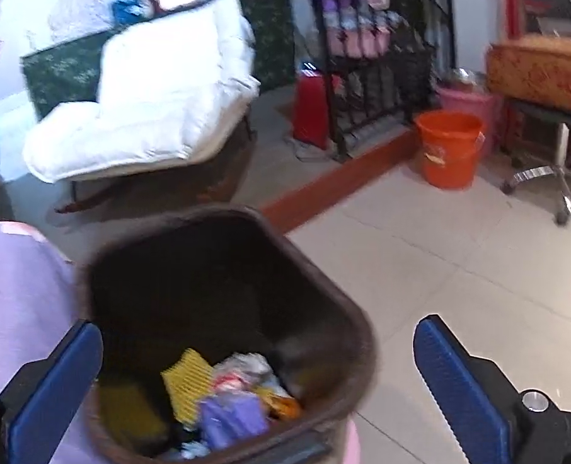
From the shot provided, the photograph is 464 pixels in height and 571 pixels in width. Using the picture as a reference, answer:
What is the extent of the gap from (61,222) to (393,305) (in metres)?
1.32

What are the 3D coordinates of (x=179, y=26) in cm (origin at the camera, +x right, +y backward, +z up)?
(-51.1, -166.5, 100.9)

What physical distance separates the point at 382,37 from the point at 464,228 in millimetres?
872

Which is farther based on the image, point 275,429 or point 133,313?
point 133,313

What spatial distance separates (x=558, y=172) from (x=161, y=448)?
1628mm

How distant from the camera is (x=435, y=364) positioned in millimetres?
97

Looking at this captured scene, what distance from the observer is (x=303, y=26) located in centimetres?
263.7

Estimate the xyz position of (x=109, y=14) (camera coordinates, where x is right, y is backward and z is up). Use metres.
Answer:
(-1.206, -2.188, 1.505)

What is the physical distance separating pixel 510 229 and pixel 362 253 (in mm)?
565

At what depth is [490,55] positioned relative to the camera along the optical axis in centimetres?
120.1

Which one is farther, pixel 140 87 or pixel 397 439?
pixel 140 87

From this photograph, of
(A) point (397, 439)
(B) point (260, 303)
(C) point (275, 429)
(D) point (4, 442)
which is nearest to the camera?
(D) point (4, 442)

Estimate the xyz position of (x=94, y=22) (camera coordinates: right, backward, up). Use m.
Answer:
(-1.293, -2.149, 1.435)

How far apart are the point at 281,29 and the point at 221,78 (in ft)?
4.22

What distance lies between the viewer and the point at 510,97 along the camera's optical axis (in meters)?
1.20

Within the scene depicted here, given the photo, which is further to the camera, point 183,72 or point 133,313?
point 183,72

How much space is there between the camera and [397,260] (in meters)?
1.22

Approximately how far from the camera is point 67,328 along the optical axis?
28.7 centimetres

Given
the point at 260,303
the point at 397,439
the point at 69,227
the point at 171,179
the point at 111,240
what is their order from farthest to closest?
1. the point at 171,179
2. the point at 69,227
3. the point at 397,439
4. the point at 260,303
5. the point at 111,240

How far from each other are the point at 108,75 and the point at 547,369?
2146 mm

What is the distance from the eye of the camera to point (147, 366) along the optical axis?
47.5cm

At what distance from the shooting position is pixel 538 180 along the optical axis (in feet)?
4.76

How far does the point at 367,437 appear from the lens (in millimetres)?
752
